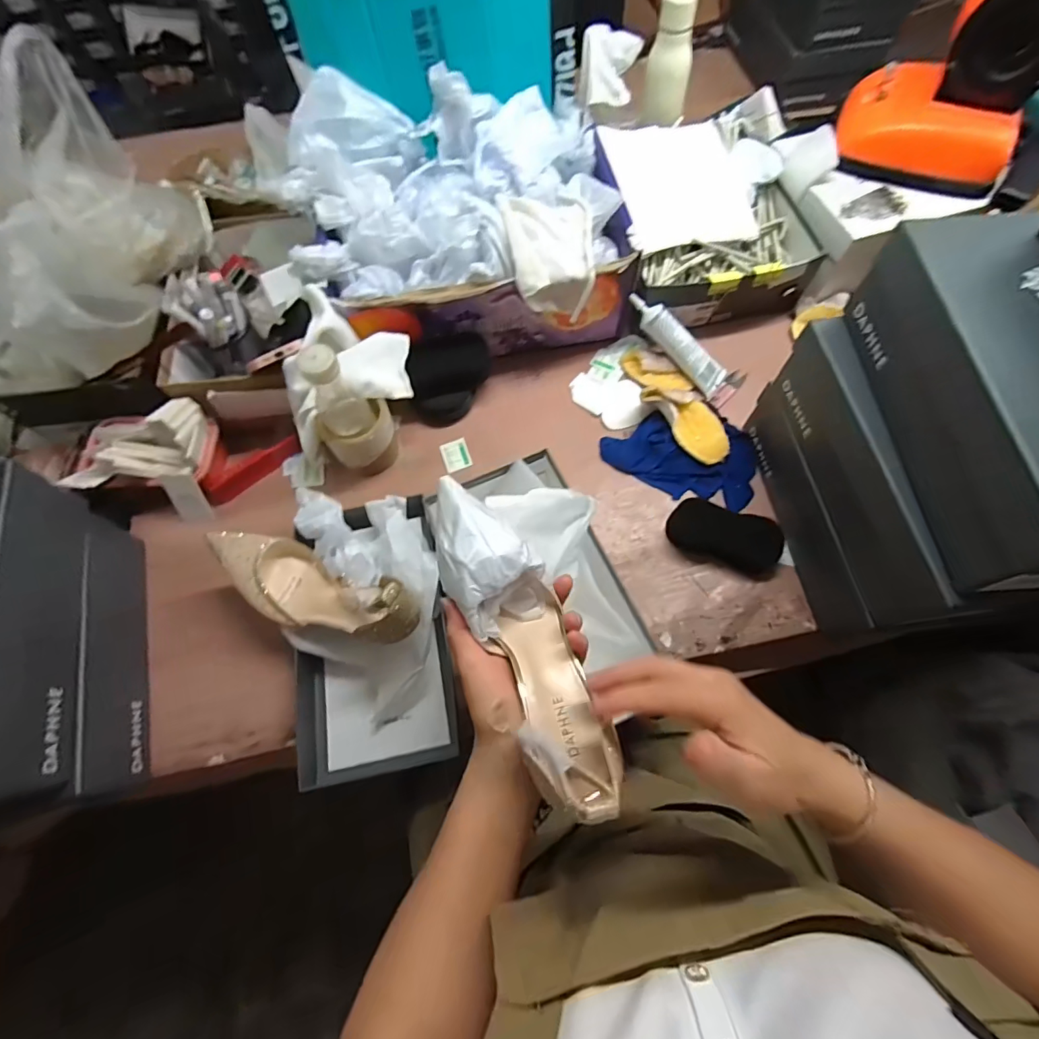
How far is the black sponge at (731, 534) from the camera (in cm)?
59.3
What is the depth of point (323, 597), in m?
0.491
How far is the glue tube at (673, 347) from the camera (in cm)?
68.5
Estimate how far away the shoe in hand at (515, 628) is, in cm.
35.1
